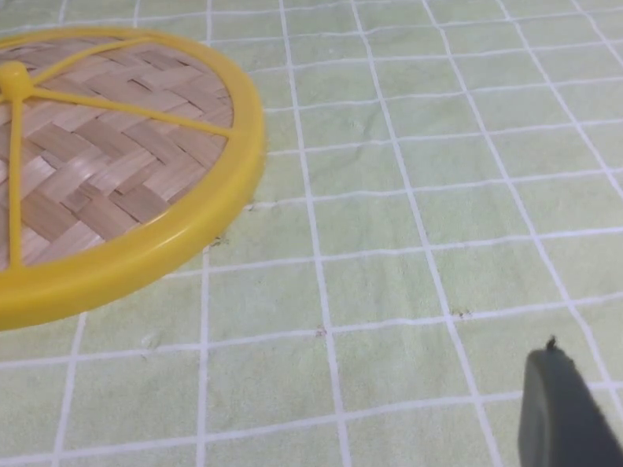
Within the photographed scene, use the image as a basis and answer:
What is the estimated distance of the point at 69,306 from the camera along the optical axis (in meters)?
0.285

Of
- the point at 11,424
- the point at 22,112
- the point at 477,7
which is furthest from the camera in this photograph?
the point at 477,7

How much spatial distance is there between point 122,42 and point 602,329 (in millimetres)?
285

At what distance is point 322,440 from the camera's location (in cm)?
24.4

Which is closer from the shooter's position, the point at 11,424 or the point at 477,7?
the point at 11,424

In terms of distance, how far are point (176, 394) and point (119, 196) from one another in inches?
3.64

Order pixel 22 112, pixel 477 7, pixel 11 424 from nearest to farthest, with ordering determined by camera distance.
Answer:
1. pixel 11 424
2. pixel 22 112
3. pixel 477 7

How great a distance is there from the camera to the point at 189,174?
31.8 centimetres

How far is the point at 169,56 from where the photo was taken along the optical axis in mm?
393

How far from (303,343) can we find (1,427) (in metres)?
0.111

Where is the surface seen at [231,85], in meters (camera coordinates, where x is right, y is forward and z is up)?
(-0.042, 0.375, 0.078)

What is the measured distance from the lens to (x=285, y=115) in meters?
0.386

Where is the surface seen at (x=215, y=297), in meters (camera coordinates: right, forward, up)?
(-0.040, 0.294, -0.026)

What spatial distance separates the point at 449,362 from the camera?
10.41 inches

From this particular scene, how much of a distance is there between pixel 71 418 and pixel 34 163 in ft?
0.387

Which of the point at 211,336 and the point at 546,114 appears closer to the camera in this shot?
the point at 211,336

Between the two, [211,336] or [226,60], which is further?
[226,60]

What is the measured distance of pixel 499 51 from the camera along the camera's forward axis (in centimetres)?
41.9

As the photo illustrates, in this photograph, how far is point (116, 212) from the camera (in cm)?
29.9

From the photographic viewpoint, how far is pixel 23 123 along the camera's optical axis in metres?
0.330

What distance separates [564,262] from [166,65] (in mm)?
227

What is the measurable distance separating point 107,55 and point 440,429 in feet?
0.859

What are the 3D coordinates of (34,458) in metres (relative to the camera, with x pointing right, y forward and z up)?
(-0.094, 0.246, -0.077)
